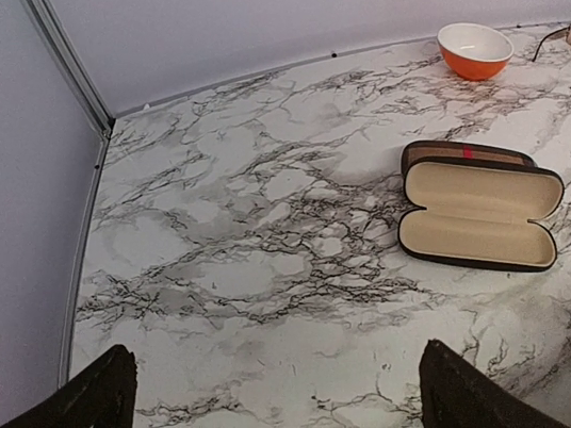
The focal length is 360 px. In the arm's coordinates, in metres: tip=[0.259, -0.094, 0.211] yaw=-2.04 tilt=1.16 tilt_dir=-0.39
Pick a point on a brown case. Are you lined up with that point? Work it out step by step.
Brown case: at (477, 214)
Spot straight below the gripper: (325, 412)
Error right in the picture: about 0.166 m
Error up in the picture: about 0.159 m
Picture right, in the arm's axes = (cos(yaw), sin(yaw)) = (cos(-2.04), sin(-2.04)) = (-0.452, -0.892)
Picture up, in the arm's axes = (-sin(yaw), cos(yaw)) = (0.892, -0.452)
Move = error right * picture right + error up * picture up = 0.166 * (-0.452, -0.892) + 0.159 * (0.892, -0.452) = (0.067, -0.220) m
New position = tip + move = (0.259, -0.094) + (0.067, -0.220) = (0.326, -0.314) m
Distance to move = sqrt(0.067^2 + (-0.220)^2) = 0.230 m
Lined up (within 0.02 m)? 0.230 >= 0.02, so no
